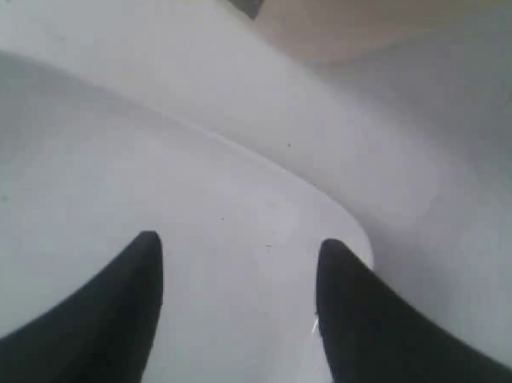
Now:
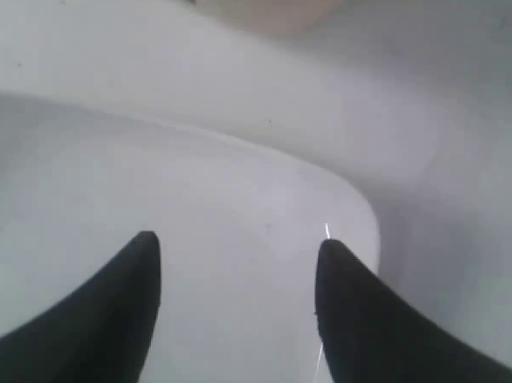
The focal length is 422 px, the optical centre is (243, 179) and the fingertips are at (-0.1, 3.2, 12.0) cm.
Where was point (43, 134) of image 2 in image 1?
[72, 112]
